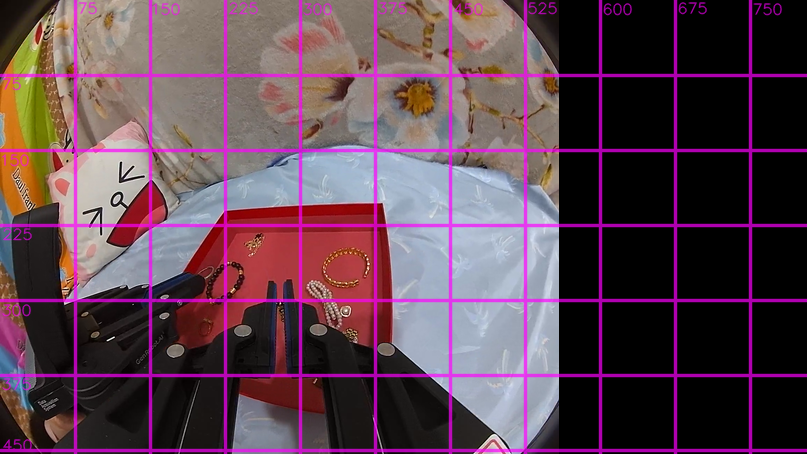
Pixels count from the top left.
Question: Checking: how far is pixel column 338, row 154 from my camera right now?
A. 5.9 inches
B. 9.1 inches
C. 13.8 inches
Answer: C

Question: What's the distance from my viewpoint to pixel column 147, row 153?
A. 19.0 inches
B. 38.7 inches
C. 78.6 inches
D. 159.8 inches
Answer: A

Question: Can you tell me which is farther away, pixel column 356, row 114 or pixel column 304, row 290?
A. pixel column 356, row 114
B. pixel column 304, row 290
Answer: A

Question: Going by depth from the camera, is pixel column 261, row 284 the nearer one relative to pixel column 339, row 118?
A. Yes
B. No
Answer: A

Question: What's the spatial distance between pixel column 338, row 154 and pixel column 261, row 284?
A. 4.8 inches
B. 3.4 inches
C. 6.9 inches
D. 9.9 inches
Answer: D

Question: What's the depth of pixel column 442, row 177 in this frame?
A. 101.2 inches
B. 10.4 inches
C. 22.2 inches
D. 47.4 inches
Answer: B

